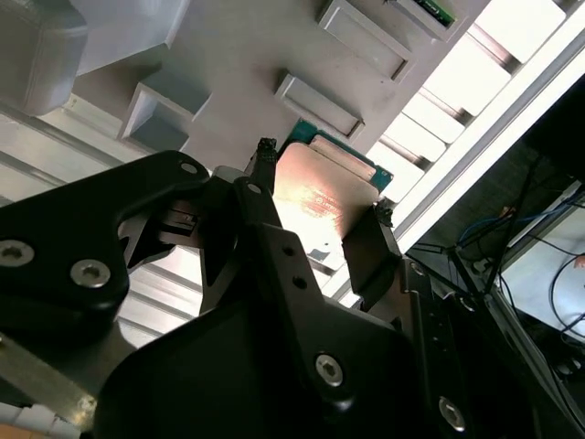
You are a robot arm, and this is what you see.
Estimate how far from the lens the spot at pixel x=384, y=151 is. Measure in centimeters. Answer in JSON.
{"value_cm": 26}

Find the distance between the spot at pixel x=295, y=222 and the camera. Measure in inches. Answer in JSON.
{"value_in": 6}

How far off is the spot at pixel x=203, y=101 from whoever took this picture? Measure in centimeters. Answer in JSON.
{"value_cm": 22}

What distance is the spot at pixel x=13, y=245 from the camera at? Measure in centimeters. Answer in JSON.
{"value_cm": 6}

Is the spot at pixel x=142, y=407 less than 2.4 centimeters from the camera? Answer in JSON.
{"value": false}

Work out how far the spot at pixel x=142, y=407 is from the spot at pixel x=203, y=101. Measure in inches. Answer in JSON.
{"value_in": 8}

